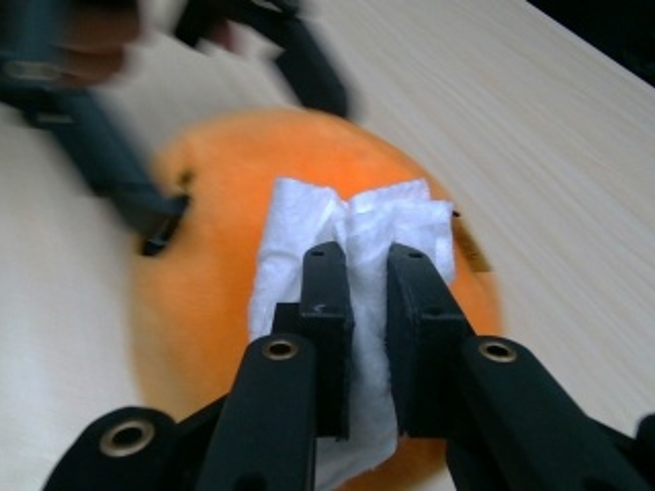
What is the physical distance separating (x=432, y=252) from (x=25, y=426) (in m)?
0.16

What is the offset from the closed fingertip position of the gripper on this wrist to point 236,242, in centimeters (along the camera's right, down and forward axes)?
(-2.9, -0.7, 0.1)

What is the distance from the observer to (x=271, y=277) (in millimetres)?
97

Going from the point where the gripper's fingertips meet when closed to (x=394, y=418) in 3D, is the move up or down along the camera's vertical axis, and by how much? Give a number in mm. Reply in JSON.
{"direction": "down", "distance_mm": 28}

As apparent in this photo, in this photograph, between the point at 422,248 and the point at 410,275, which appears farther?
the point at 422,248

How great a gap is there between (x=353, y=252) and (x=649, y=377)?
0.22 metres

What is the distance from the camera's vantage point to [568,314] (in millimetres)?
250

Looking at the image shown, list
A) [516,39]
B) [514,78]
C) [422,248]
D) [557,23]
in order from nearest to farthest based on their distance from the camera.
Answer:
1. [422,248]
2. [514,78]
3. [516,39]
4. [557,23]

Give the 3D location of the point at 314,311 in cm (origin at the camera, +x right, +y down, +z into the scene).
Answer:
(-0.2, 1.1, 7.3)

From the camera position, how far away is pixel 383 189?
117 mm

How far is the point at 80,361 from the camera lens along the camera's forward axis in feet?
0.60

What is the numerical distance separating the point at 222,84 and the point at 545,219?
241mm

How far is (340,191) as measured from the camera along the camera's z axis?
0.403ft

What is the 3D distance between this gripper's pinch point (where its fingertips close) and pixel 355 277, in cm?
1.4

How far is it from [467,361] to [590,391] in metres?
0.20

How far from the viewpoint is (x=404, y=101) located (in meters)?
0.35

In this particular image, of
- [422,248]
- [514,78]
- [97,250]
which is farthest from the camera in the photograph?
[514,78]

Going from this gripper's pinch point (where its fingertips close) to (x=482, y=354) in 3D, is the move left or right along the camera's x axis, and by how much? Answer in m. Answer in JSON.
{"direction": "right", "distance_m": 0.017}

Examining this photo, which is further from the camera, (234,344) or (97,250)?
(97,250)

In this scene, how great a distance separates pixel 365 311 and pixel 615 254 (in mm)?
260

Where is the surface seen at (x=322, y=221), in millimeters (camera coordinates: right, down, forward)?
(-1, -6, 106)

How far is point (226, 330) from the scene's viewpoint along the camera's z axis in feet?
0.34

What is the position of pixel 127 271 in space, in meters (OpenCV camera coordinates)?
(-0.096, 0.012, 0.212)

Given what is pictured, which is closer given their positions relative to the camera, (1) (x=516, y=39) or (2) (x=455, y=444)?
(2) (x=455, y=444)

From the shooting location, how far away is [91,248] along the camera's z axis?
0.21m

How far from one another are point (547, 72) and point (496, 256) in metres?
0.26

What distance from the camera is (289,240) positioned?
0.333 feet
